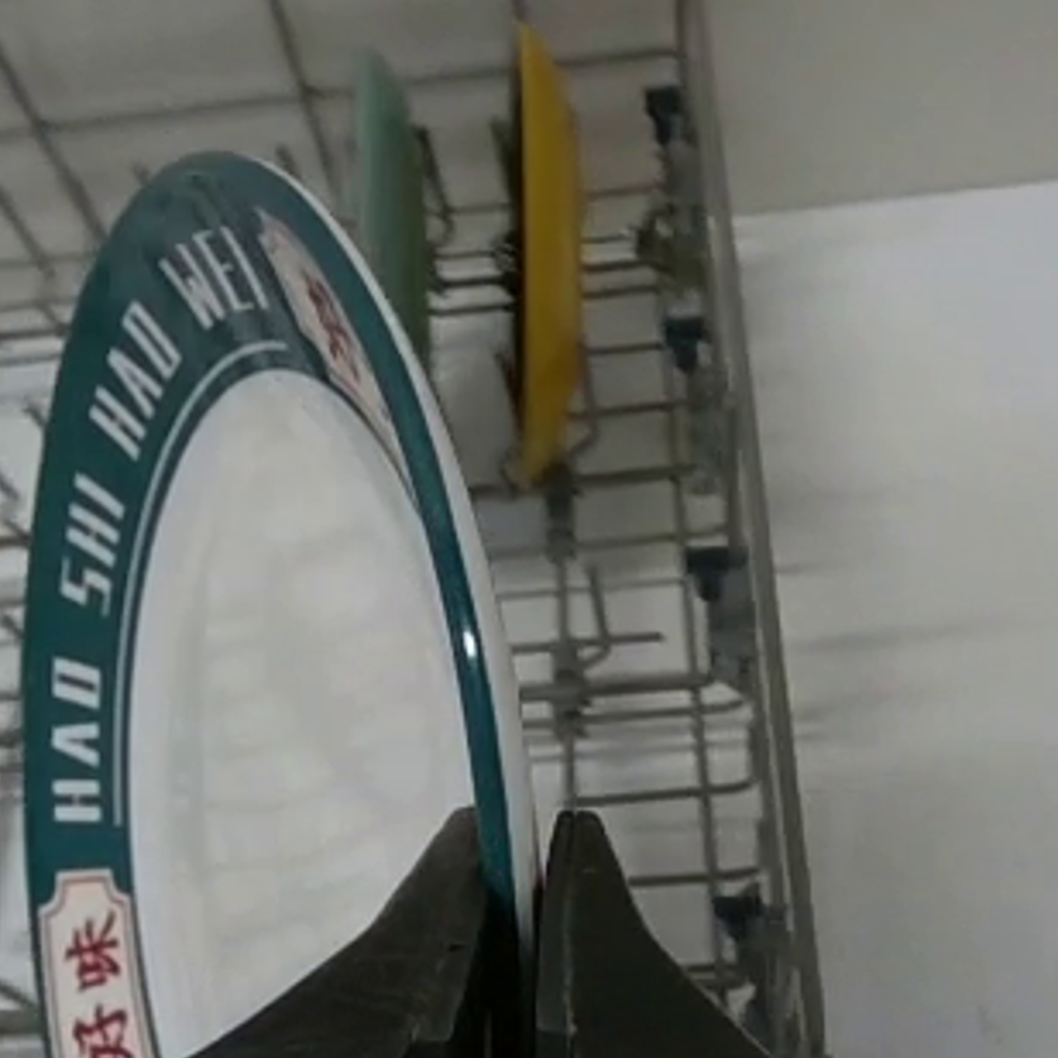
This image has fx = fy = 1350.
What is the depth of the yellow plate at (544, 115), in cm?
43.0
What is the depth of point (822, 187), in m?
0.582
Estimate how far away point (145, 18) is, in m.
0.493
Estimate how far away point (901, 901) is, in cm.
44.9
